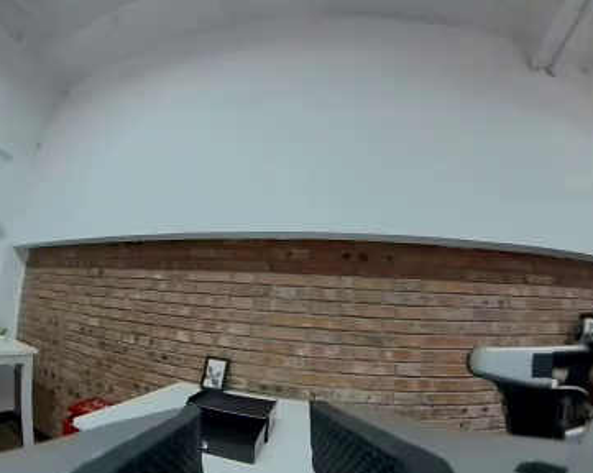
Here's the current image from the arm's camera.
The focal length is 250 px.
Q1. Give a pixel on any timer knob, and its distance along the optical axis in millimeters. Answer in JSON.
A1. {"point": null, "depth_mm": null}

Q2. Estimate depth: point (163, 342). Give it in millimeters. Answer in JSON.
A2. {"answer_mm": 989}

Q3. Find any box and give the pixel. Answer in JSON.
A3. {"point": [234, 419]}

